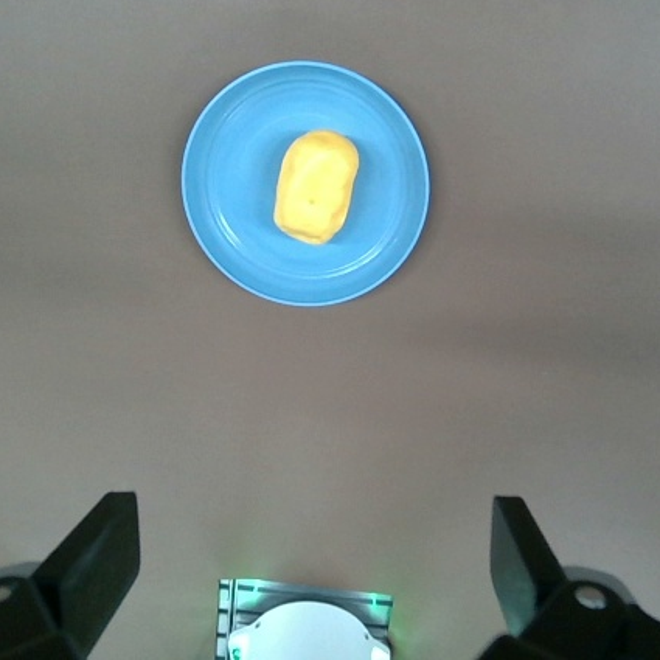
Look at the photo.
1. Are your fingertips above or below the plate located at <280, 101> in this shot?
Below.
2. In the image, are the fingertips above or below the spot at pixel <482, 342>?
Below.
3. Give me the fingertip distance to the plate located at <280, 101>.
15.0 in.
